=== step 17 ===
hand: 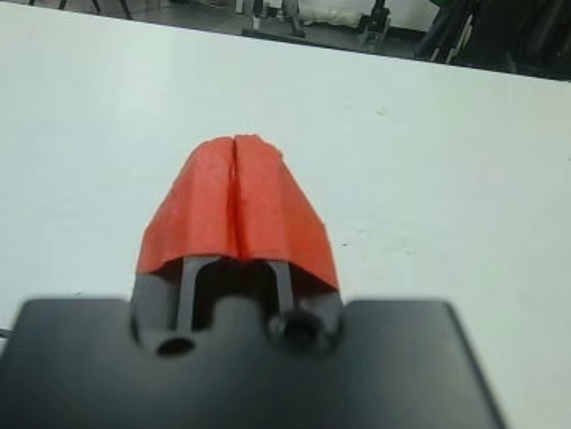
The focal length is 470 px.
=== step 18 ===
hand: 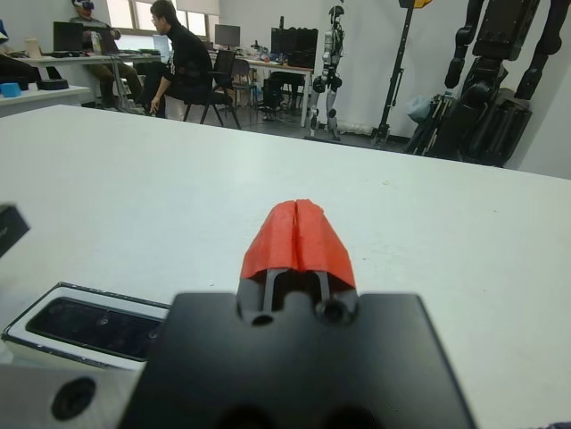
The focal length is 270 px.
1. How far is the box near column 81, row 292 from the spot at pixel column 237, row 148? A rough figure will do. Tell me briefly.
Approximately 418 mm.
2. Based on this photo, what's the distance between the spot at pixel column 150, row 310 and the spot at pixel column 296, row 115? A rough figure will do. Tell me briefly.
They're about 4745 mm apart.
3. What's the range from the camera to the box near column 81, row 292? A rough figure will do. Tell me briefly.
Depth: 188 mm.
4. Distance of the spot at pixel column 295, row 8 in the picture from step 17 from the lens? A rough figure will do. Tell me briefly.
Depth: 3560 mm.
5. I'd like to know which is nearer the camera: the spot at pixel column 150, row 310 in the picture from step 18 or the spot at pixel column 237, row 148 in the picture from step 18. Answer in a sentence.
The spot at pixel column 150, row 310 in the picture from step 18 is closer.
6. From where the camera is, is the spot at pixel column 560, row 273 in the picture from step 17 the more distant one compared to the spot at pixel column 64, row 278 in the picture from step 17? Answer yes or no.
yes
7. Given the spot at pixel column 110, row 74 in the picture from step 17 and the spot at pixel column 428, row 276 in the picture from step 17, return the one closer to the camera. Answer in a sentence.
It looks like the spot at pixel column 428, row 276 in the picture from step 17 is nearer.
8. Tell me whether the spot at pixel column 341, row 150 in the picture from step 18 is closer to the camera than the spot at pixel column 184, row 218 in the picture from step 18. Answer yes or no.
no
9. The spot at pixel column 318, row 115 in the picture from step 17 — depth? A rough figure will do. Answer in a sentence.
The camera is 440 mm from the spot at pixel column 318, row 115 in the picture from step 17.
